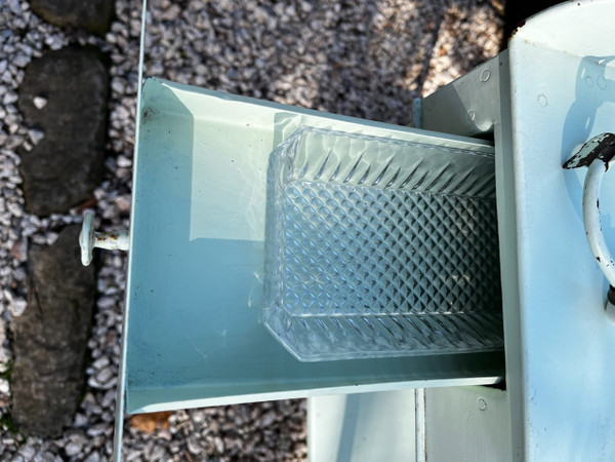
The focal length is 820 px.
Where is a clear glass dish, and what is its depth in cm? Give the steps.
Pixel: (380, 248)
Opposite edges: (268, 203), (499, 296)
Size in pixels = √((499 - 268)² + (296 - 203)²) = 249 px
Actual size ≈ 15.0 cm
Depth = focal length × actual size / size in pixels = 820 × 15.0 / 249 = 49.4 cm
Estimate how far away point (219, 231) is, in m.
0.471
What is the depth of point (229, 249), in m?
0.471
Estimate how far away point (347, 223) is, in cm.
49.3
